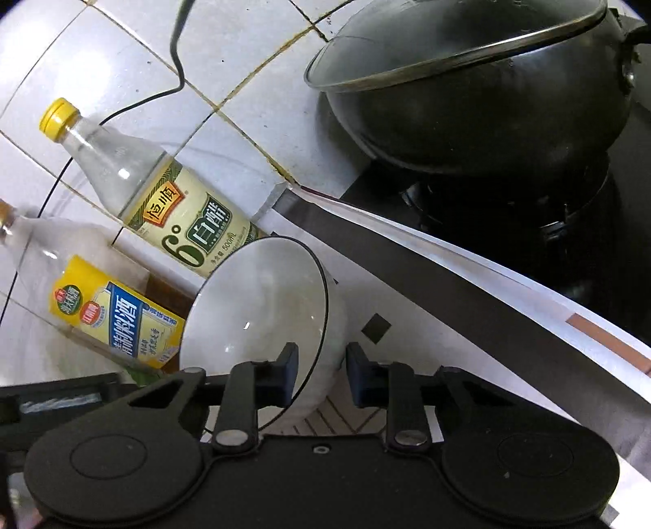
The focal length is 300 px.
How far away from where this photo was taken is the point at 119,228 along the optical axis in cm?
25.9

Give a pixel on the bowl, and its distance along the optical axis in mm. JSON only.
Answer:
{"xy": [260, 321], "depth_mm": 190}

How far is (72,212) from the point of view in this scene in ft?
0.72

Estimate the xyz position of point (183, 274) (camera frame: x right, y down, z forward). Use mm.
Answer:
(-155, -9, 313)

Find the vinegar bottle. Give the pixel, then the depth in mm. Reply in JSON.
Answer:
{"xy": [180, 210], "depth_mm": 203}

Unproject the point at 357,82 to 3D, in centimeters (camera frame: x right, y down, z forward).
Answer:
(2.0, -11.5, 14.5)

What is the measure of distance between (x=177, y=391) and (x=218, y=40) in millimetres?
323

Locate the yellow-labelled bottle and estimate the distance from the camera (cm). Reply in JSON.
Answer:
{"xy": [114, 313], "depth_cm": 21.2}

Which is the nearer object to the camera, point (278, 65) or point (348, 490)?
point (348, 490)

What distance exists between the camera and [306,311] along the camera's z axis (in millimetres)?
173

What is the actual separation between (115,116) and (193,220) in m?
0.15

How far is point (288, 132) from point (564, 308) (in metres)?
0.31

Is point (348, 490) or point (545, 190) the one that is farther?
point (545, 190)

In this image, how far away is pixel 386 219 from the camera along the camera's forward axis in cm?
22.5

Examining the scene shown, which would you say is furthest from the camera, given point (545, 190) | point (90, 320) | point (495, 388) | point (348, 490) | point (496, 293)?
point (90, 320)

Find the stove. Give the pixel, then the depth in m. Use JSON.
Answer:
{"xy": [569, 228], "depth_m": 0.169}

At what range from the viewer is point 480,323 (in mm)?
141

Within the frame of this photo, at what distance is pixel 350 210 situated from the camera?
258 mm

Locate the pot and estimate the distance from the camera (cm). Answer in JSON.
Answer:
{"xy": [480, 92], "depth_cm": 11.4}

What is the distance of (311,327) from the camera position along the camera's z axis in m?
0.17

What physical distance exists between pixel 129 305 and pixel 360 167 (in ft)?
1.03

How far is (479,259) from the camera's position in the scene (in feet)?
0.52
